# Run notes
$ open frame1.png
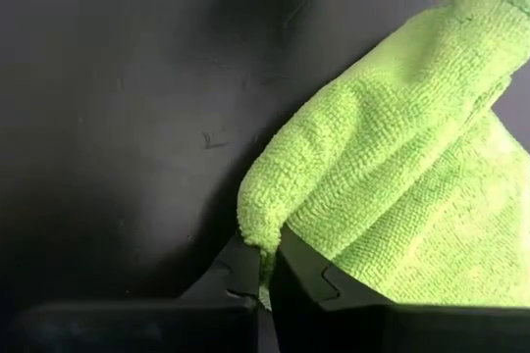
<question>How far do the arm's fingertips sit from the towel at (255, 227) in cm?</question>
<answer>Roughly 2.0 centimetres</answer>
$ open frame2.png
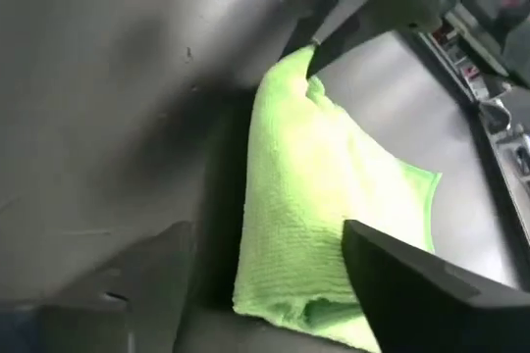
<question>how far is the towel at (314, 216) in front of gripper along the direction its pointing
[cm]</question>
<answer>Roughly 0.5 centimetres</answer>
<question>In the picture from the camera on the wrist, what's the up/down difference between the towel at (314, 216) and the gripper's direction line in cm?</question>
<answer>Up 0.3 centimetres</answer>
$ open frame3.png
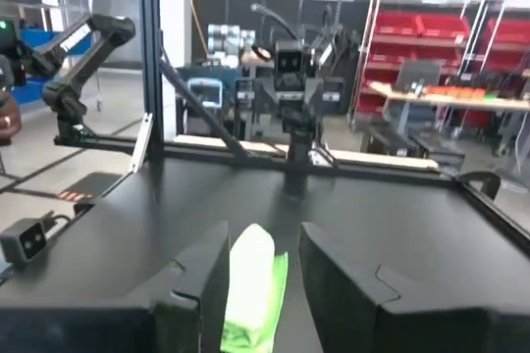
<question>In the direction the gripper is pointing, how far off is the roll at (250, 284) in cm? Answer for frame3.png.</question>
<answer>Roughly 18.8 centimetres</answer>
